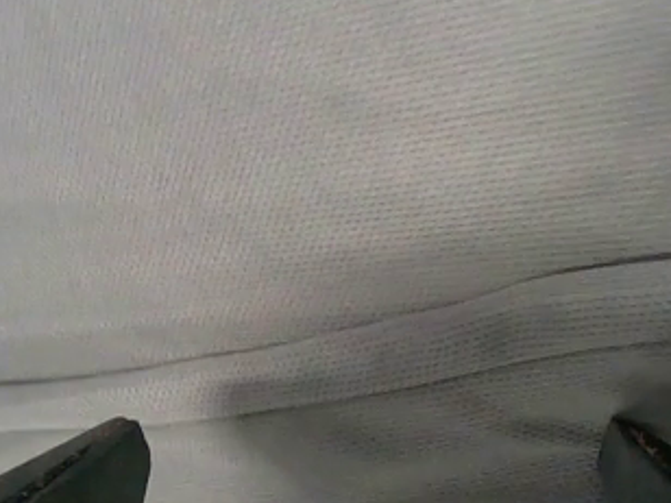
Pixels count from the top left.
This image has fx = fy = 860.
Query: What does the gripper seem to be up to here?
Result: It seems to be handling or reaching for a piece of pale grey cloth.
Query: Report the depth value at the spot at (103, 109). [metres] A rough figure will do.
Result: 0.17m
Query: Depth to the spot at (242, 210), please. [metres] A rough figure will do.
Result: 0.16m
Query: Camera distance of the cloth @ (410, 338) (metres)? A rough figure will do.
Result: 0.15m
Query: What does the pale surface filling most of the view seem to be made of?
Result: Woven or knitted fabric
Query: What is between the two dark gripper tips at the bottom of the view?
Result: Part of the pale grey fabric
